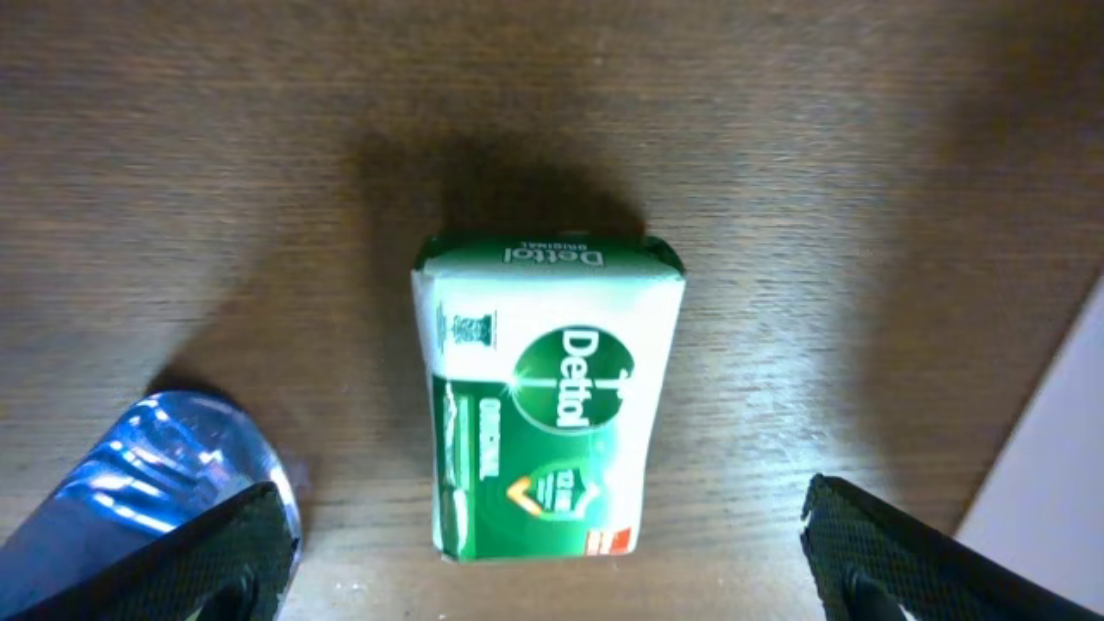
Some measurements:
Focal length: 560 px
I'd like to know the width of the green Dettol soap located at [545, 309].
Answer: approx. 51 mm
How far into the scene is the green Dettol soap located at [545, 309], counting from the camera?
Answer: approx. 115 mm
